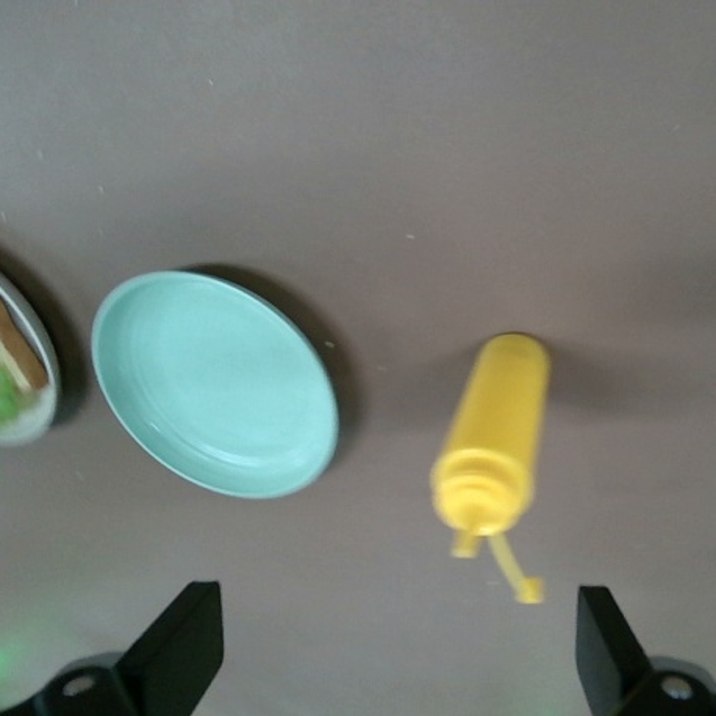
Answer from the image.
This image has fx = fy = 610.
Move the end effector until it points at the mint-green plate at pixel 211,379 — how far in each direction, sideways and vertical? 17.3 centimetres to the left, 2.2 centimetres up
For alignment with the yellow squeeze bottle at pixel 482,472, what lateral step should the arm take? 2.9 centimetres to the right
How far is the yellow squeeze bottle at pixel 482,472 from me, looking through this camera? 29.1 centimetres
How far past the fingertips, in the pointing direction, is the mint-green plate at pixel 211,379? 32.5 centimetres
